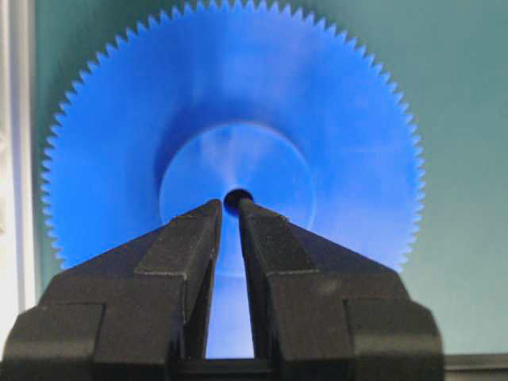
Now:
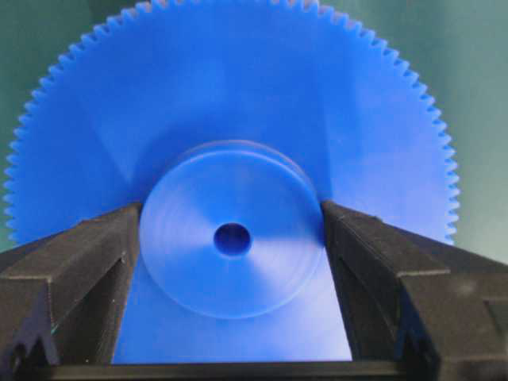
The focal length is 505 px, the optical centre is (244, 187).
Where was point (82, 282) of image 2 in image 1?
on the gripper
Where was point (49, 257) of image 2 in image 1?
on the gripper
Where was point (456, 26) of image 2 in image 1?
out of view
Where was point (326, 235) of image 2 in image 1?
on the gripper
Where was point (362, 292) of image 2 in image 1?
on the gripper
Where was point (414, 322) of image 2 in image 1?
on the gripper
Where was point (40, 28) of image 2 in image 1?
out of view
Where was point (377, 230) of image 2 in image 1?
on the gripper
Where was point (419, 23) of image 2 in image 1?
out of view
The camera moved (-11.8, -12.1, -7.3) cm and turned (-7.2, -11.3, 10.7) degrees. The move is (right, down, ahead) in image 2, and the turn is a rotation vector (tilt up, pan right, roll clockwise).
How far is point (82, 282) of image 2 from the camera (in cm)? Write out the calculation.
In image 1: it moves with the camera, so can't triangulate
Estimated depth ≈ 11.8 cm
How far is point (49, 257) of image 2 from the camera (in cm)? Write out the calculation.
In image 1: it moves with the camera, so can't triangulate
Estimated depth ≈ 11.0 cm
